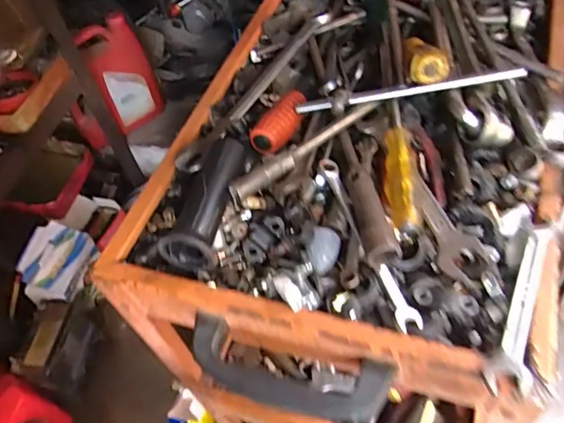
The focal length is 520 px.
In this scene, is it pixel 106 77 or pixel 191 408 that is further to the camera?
pixel 106 77

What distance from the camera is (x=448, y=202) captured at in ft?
1.433

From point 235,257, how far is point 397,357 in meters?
0.161

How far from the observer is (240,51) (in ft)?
1.965

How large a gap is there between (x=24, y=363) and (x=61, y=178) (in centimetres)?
65.0

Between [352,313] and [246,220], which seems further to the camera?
[246,220]

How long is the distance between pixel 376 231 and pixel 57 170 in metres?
1.381

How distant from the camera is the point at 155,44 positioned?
173.8cm

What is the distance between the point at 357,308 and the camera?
37.9cm

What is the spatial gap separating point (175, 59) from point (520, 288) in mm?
1558

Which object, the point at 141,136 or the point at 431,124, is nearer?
the point at 431,124

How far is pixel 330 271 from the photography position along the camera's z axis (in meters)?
0.415

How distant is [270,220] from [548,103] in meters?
0.266

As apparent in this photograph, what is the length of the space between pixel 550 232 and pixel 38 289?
1073 millimetres

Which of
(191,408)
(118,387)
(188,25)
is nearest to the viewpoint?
(191,408)

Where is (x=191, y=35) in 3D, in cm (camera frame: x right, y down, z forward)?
(-33.6, -65.2, 192.2)

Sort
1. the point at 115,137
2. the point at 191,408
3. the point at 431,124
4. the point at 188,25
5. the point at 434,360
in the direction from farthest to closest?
the point at 188,25, the point at 115,137, the point at 191,408, the point at 431,124, the point at 434,360

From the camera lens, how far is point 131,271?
1.424ft

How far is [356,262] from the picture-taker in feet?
1.339

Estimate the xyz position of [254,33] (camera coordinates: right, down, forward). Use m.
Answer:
(-0.034, -0.213, 0.623)

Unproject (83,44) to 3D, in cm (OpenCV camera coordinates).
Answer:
(-52.4, -44.0, 137.2)

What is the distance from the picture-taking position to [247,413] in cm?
66.1

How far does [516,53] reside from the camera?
0.520 meters
